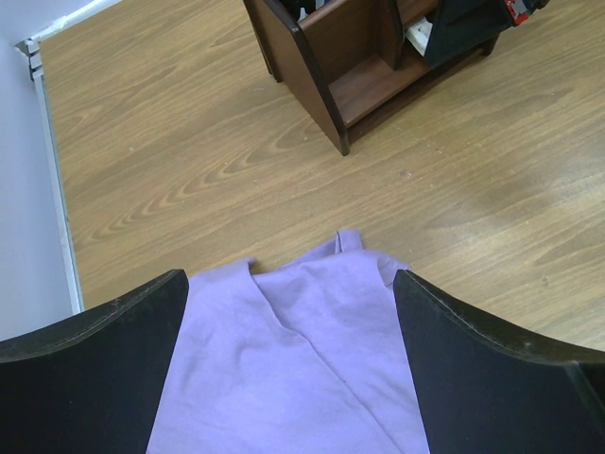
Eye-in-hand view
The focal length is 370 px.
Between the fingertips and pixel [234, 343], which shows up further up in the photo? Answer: The fingertips
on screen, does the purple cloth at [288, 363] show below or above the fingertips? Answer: Below
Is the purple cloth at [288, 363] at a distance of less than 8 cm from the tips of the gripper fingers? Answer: No
